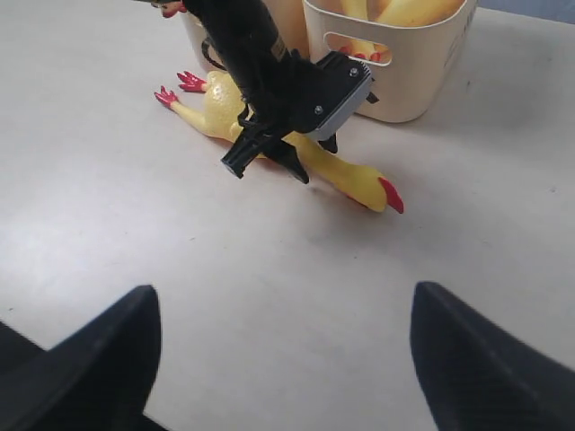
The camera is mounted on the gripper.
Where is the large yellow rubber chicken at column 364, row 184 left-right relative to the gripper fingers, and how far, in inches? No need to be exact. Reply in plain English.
To be in line with the large yellow rubber chicken at column 364, row 184, the fingertips should slide 3 inches right.
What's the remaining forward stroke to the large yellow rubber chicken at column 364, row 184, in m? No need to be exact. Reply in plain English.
Looking down the gripper's axis, the fingertips are behind the large yellow rubber chicken at column 364, row 184 by 0.32 meters.
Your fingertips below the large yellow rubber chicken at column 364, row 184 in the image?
Yes.
